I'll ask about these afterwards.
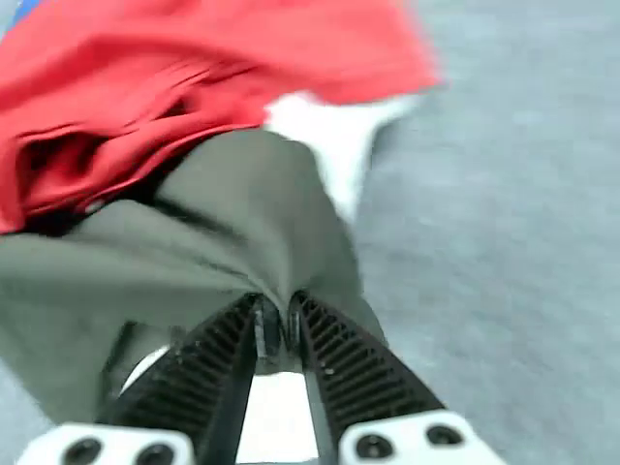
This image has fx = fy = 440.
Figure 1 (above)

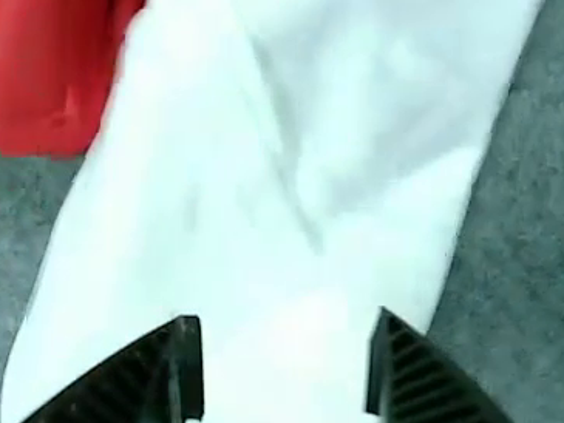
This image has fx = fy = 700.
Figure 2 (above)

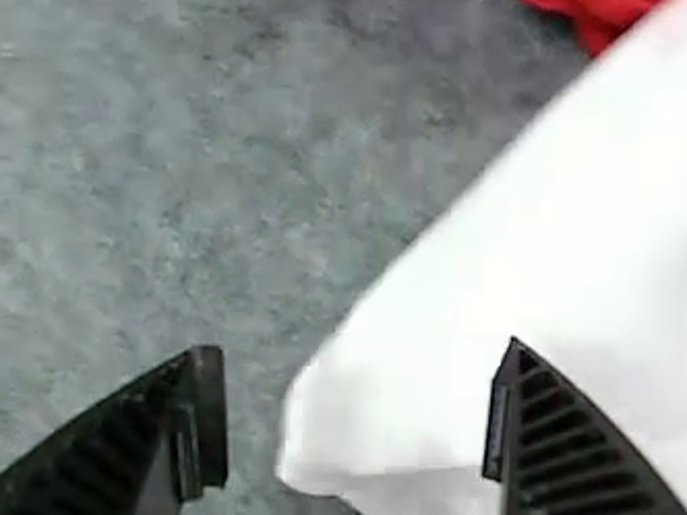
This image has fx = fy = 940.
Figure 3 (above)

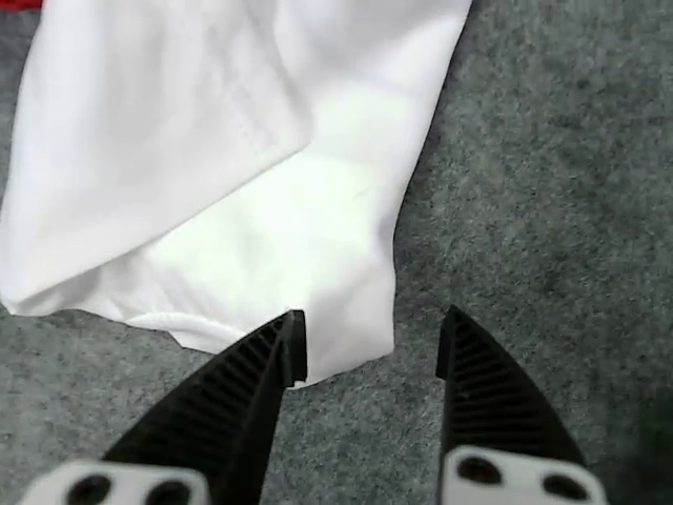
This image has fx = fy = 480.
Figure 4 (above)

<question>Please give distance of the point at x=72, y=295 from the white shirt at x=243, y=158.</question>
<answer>73mm</answer>
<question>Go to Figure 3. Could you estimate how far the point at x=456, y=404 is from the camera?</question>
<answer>173mm</answer>
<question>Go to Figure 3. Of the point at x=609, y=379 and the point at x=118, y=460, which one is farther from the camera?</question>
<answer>The point at x=609, y=379</answer>
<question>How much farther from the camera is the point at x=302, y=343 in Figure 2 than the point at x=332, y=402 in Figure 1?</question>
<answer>130mm</answer>
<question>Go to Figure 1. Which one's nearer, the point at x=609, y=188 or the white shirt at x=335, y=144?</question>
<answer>The white shirt at x=335, y=144</answer>
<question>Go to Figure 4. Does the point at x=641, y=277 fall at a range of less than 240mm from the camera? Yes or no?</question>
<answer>Yes</answer>
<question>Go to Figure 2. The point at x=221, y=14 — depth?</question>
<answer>199mm</answer>
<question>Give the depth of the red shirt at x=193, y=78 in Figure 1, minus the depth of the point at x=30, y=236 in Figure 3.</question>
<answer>37mm</answer>
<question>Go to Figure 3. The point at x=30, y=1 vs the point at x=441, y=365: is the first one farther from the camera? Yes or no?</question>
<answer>Yes</answer>
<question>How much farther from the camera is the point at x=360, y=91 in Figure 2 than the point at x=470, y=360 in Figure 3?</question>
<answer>40mm</answer>
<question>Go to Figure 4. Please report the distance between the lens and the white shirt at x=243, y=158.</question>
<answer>152mm</answer>
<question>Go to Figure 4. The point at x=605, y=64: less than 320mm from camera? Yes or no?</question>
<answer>Yes</answer>
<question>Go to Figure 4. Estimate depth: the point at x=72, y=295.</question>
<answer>160mm</answer>
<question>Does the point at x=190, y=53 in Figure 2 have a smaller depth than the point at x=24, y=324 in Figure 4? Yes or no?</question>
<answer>No</answer>
